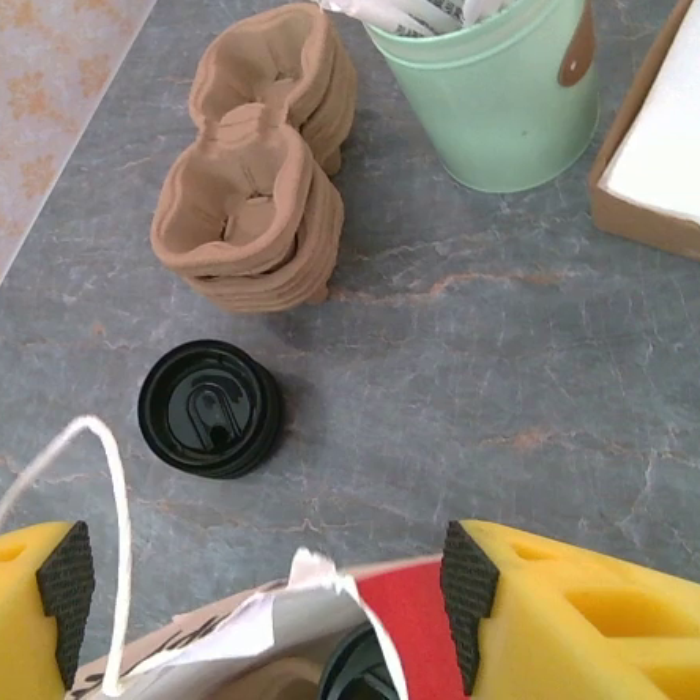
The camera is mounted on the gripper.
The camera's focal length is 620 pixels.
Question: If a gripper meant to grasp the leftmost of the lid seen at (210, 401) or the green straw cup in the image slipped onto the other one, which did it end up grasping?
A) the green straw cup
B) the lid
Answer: A

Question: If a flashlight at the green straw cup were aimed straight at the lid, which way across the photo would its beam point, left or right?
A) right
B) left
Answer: B

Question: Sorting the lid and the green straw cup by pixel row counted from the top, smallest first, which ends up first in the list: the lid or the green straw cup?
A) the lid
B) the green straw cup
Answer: B

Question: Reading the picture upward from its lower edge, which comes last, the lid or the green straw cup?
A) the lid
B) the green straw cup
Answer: B

